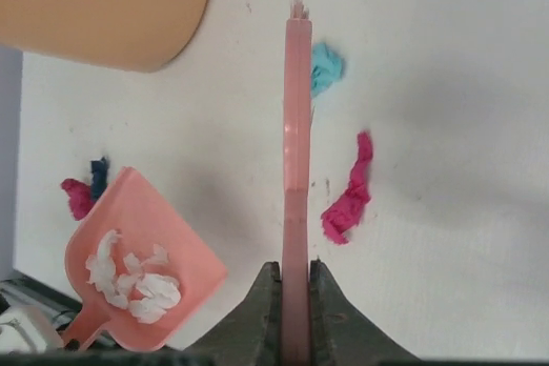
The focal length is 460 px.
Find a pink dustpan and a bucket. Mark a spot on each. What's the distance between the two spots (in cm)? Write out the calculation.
Pink dustpan: at (131, 209), depth ≈ 43.2 cm
Bucket: at (104, 13), depth ≈ 43.3 cm
Difference across the image ≈ 19.1 cm
Depth difference = 43.3 - 43.2 = 0.1 cm
Distance = sqrt(difference across the image^2 + depth difference^2) = sqrt(19.1^2 + 0.1^2) = 19.1 cm
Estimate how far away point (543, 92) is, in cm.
33.4
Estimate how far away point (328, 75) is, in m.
0.428
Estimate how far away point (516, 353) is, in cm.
35.2
